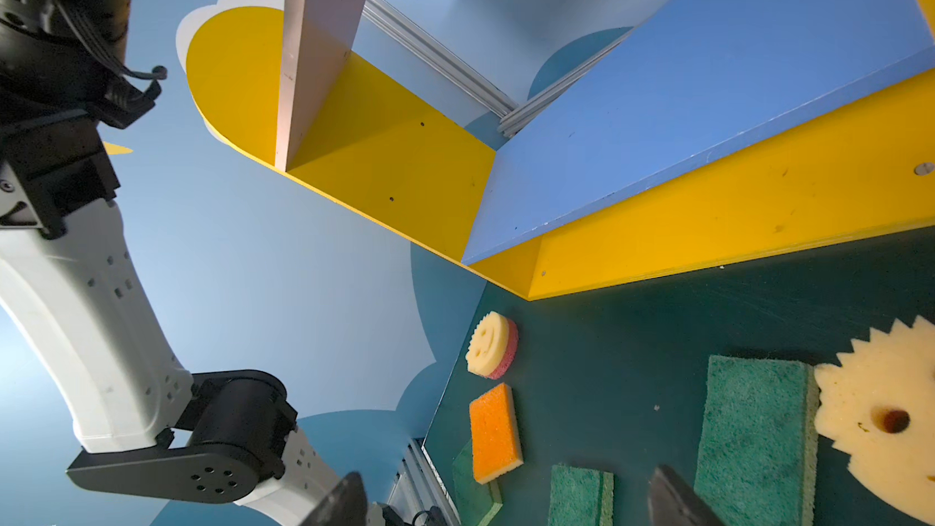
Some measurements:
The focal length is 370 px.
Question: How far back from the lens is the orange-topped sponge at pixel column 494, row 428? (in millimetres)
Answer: around 535mm

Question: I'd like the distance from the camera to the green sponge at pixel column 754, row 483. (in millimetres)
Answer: around 259mm

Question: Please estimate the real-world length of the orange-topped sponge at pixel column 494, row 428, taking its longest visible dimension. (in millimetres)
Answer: around 113mm

